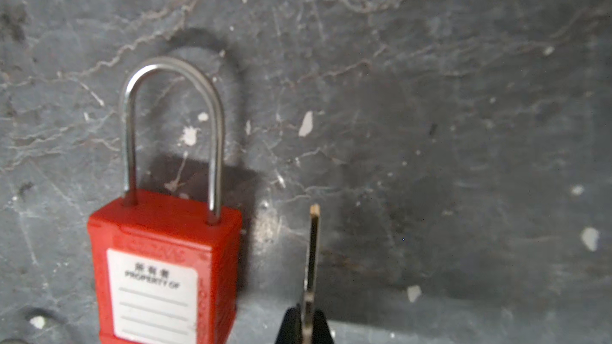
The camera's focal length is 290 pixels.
How far above or below the gripper's pointing line is the key at (313, 253) in the wrist camera image? (in centimeters) -> up by 2.0
left or right to line up w/ the red padlock at (166, 283)? -> left
In the tool frame, what's the up/down move from the current aim to the red padlock at (166, 283)? (in centimeters) -> up by 2.0
How far to the left or right of where the gripper is pointing is the key at (313, 253)? (in centimeters) -> right by 0.4
How far must you still advance to be level with the key at (313, 253)? (in centimeters) Leave out the unit. -> 0.9
